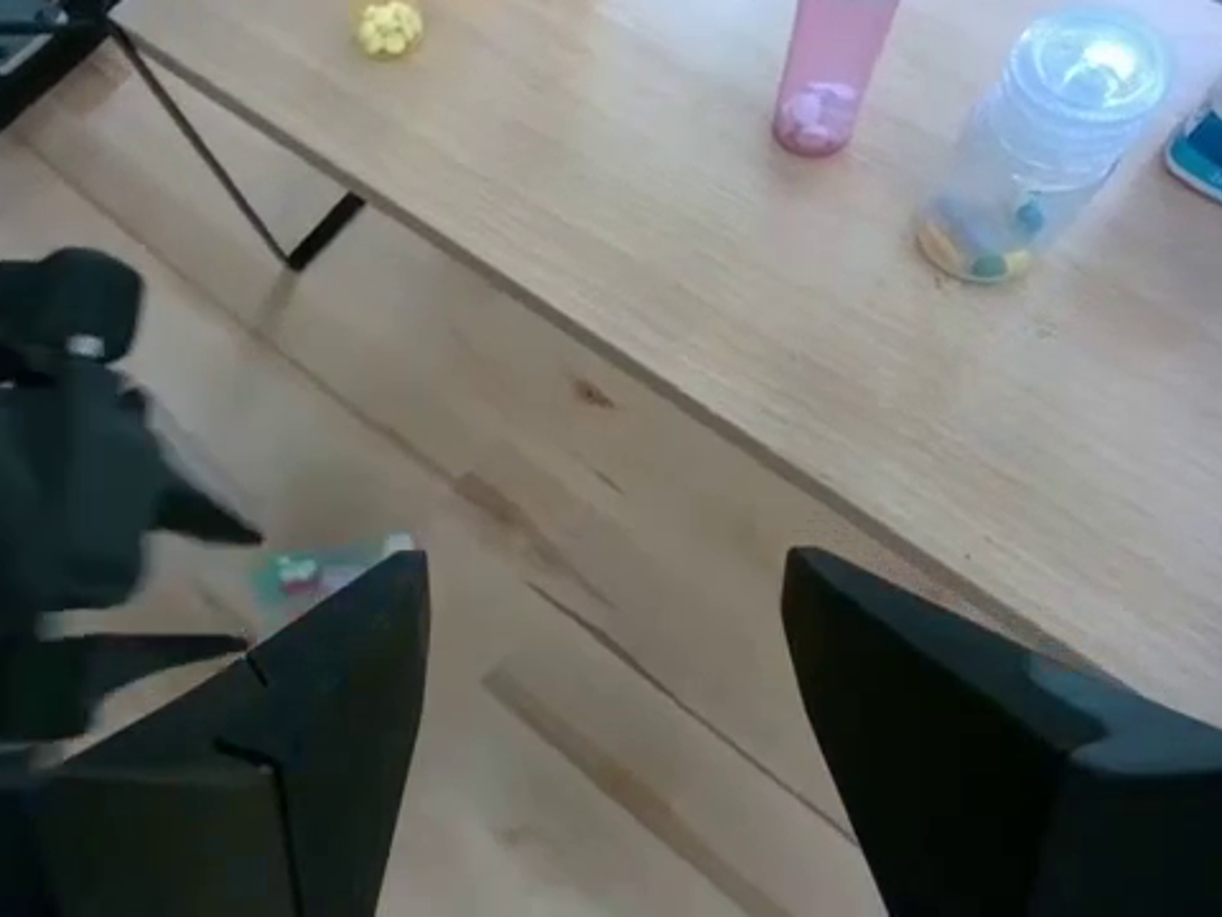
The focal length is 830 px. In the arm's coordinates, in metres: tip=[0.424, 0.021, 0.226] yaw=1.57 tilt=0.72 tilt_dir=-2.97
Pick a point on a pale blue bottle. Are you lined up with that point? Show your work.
Pale blue bottle: at (1034, 133)
Going straight down, the gripper lands at: (665, 701)
Gap right in the image ≈ 0.085 m
Gap up in the image ≈ 0.103 m
Image right, in the arm's axes = (cos(yaw), sin(yaw)) = (cos(1.57), sin(1.57)) = (0.001, 1.000)
Image up, in the arm's axes = (-sin(yaw), cos(yaw)) = (-1.000, 0.001)
Move = gap right × image right + gap up × image up = 0.085 × (0.001, 1.000) + 0.103 × (-1.000, 0.001) = (-0.103, 0.085) m
New position = tip + move = (0.424, 0.021) + (-0.103, 0.085) = (0.321, 0.106) m
Length of the move = √((-0.103)² + 0.085²) = 0.134 m
Lined up (within 0.02 m)? 0.134 ≥ 0.02, so no
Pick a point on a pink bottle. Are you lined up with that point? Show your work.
Pink bottle: at (833, 62)
Going straight down, the gripper lands at: (665, 701)
Gap right in the image ≈ 0.051 m
Gap up in the image ≈ 0.144 m
Image right, in the arm's axes = (cos(yaw), sin(yaw)) = (cos(1.57), sin(1.57)) = (0.001, 1.000)
Image up, in the arm's axes = (-sin(yaw), cos(yaw)) = (-1.000, 0.001)
Move = gap right × image right + gap up × image up = 0.051 × (0.001, 1.000) + 0.144 × (-1.000, 0.001) = (-0.144, 0.051) m
New position = tip + move = (0.424, 0.021) + (-0.144, 0.051) = (0.280, 0.072) m
Length of the move = √((-0.144)² + 0.051²) = 0.153 m
Lined up (within 0.02 m)? 0.153 ≥ 0.02, so no
